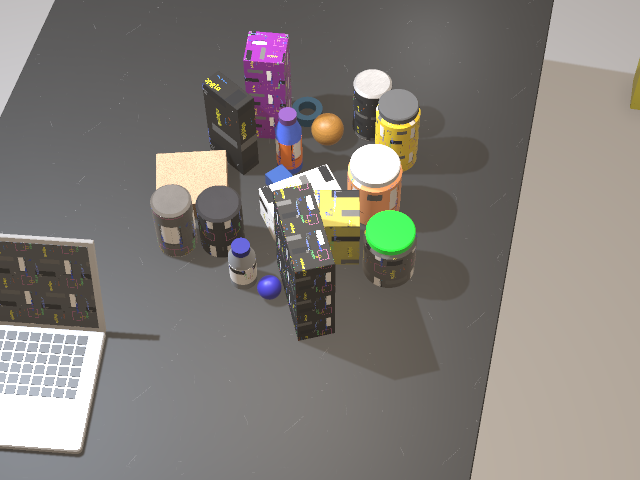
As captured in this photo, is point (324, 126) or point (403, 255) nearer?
point (403, 255)

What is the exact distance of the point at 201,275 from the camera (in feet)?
7.000

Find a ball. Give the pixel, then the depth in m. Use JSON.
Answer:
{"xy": [269, 287], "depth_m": 2.076}

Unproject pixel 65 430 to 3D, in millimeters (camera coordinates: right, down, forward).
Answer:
(-386, 289, 1966)

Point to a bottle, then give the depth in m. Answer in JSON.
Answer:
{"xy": [242, 264], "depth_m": 2.059}

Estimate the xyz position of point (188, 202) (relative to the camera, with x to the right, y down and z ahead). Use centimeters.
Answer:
(-21.0, -6.0, 206.7)

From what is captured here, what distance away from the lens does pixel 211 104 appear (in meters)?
2.161

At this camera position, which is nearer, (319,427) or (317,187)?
(319,427)

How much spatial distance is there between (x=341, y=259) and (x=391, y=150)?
0.196 m

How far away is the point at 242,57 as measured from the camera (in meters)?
2.399

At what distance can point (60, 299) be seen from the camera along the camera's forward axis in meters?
2.019

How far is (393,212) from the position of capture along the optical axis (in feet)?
6.777

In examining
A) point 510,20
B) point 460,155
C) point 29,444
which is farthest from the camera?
point 510,20

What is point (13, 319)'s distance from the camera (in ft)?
6.755

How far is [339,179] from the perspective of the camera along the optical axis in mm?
2241

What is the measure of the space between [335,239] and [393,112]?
23.6 cm

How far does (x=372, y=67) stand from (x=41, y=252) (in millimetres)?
750

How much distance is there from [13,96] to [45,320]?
50.4 cm

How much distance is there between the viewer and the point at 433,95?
7.691ft
